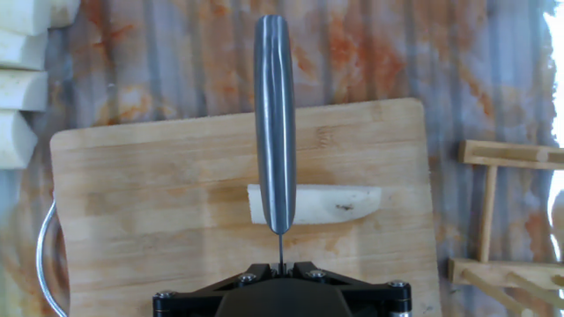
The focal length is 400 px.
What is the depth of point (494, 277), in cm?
37.3
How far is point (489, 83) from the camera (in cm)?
38.2
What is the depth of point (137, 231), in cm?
35.9
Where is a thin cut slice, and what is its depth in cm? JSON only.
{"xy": [24, 13], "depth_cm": 31.5}
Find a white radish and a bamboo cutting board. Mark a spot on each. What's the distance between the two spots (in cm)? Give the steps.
White radish: pixel (18, 137), depth ≈ 34.1 cm
Bamboo cutting board: pixel (153, 177), depth ≈ 35.8 cm
Difference across the image ≈ 11.5 cm
Depth difference = 35.8 - 34.1 = 1.7 cm
Straight-line distance = √(difference across the image² + depth difference²) = √(11.5² + 1.7²) = 11.6 cm
